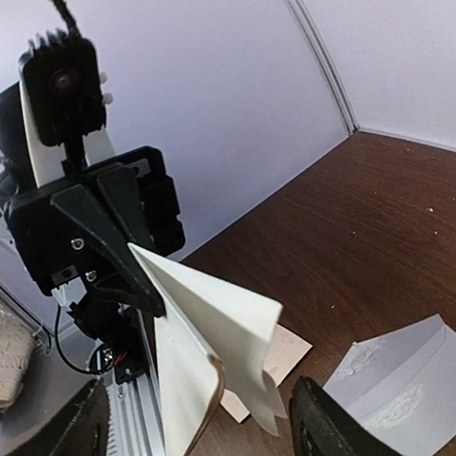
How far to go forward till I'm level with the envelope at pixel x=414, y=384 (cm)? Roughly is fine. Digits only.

11

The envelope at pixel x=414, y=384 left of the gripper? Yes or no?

no

